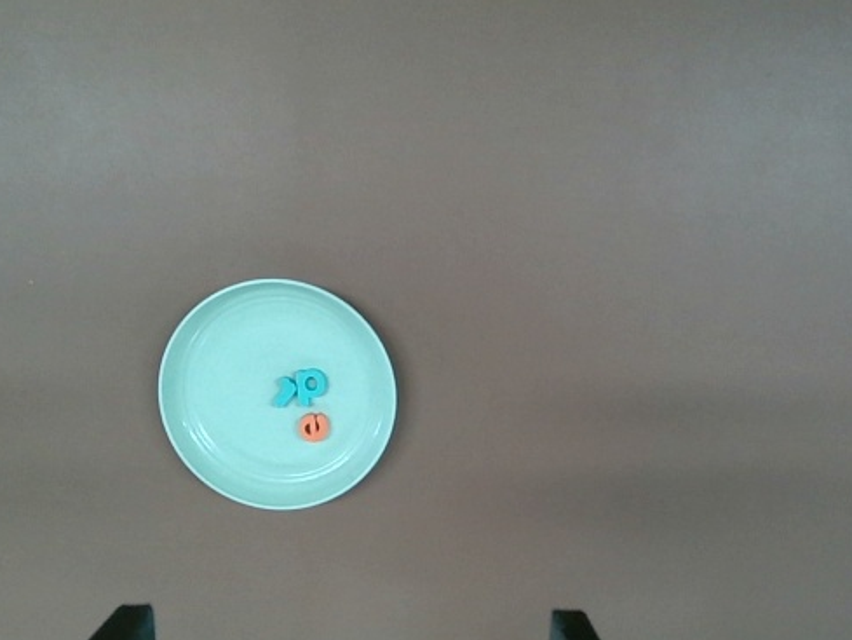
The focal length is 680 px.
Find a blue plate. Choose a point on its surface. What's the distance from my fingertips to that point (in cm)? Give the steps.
Where the fingertips would meet: at (358, 625), depth ≈ 16.4 cm
Blue plate: at (243, 351), depth ≈ 57.6 cm
Forward = object depth - fingertip depth = 57.6 - 16.4 = 41.2 cm
Right of the fingertips ≈ -12.6 cm
Down from the fingertips ≈ -8.4 cm
Distance = √(forward² + right² + down²) = √(41.2² + (-12.6)² + (-8.4)²) = 43.9 cm
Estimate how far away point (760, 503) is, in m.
0.608
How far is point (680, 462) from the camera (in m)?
0.600
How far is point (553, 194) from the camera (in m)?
0.550
